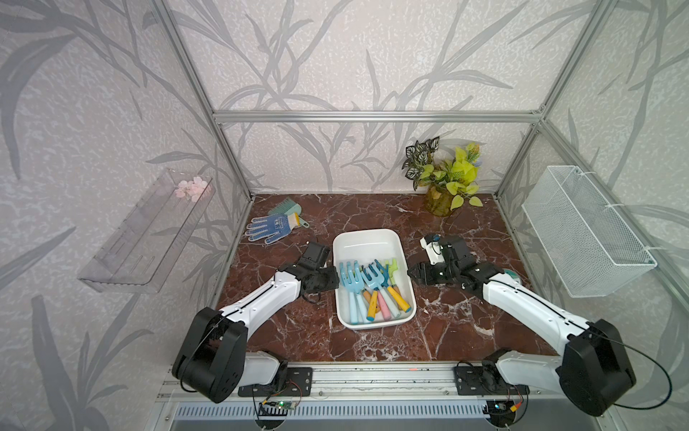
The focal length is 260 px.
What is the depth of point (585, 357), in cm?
40.3
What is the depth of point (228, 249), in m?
1.098
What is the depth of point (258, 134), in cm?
103.2
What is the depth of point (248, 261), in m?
1.010
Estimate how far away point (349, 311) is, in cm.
86.9
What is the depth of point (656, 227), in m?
0.614
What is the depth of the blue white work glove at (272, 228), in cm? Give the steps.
Endpoints: (245, 233), (299, 223)
True size ≈ 22.8 cm
Size in pixels = √((299 - 245)² + (233 - 223)²) = 55 px
Distance = focal length · true size / size in pixels = 260 · 22.8 / 55 = 107.8 cm
